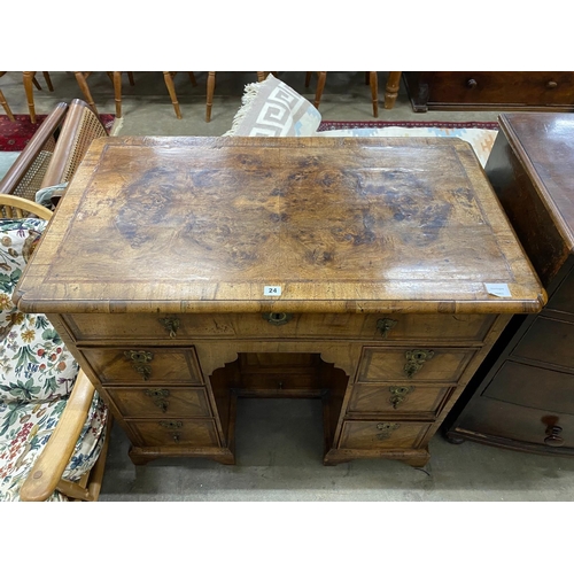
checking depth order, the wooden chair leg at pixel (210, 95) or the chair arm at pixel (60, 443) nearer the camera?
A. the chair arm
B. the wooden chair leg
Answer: A.
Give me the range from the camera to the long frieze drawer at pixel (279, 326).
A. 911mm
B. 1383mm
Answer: A.
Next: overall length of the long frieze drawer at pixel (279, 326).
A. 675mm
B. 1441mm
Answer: A.
